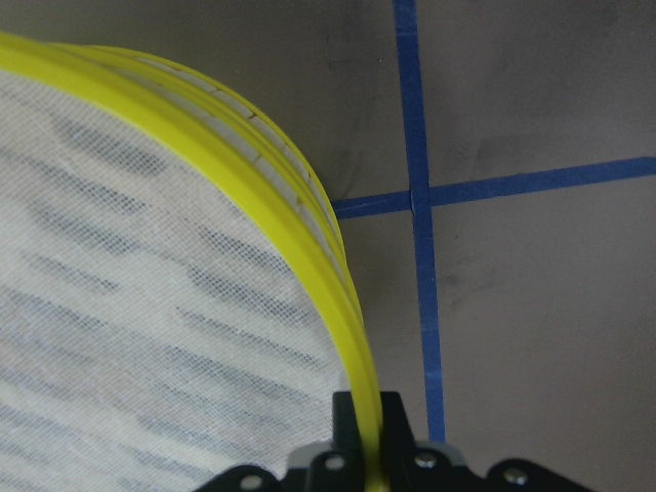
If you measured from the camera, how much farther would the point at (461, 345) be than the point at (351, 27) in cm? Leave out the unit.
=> 5.4
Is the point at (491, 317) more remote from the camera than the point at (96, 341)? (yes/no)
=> Yes
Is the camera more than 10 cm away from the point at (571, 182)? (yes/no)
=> Yes
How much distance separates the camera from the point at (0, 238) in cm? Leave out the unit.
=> 15.0
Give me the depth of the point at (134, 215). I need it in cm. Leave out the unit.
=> 14.7
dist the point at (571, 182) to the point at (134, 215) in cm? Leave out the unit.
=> 20.3
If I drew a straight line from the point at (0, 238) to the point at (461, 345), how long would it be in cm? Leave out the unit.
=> 21.8
